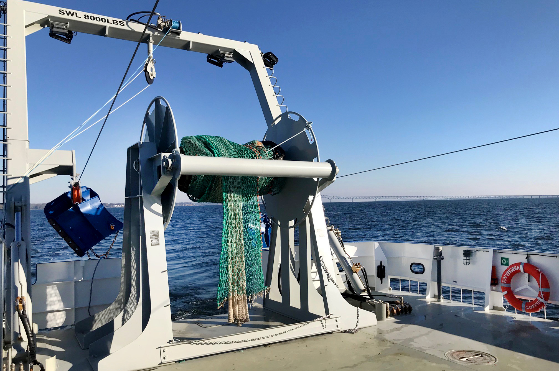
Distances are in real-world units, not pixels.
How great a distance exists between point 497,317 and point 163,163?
6.08m

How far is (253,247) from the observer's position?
5.77 metres

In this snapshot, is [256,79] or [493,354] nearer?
[493,354]

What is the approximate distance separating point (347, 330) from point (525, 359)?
7.74 ft

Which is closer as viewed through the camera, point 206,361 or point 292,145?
point 206,361

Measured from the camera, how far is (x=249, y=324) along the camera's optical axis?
22.0 ft

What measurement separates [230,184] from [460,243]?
31353 mm

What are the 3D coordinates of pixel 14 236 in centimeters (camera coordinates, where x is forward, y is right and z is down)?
(561, -377, 72)

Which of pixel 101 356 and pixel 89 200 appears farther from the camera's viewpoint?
pixel 89 200

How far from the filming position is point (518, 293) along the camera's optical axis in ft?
22.9

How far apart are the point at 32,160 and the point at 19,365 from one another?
2.79 meters

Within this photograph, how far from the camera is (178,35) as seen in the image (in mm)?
7066

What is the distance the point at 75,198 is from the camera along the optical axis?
6.50 m

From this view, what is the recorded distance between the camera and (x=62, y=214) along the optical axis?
6738 millimetres

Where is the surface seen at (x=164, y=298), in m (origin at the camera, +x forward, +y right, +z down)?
(5.00, -1.46, 1.43)

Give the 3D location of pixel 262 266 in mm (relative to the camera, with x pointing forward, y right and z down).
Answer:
(9297, -395, 1922)

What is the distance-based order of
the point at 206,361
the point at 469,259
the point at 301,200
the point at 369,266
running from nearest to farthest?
the point at 206,361
the point at 301,200
the point at 469,259
the point at 369,266

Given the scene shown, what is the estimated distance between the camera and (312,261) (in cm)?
915

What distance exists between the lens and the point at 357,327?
6.27 m

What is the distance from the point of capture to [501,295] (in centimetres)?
729

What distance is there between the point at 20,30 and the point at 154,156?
9.90ft

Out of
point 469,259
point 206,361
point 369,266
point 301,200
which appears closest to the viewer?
point 206,361

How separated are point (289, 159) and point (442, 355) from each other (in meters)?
3.71
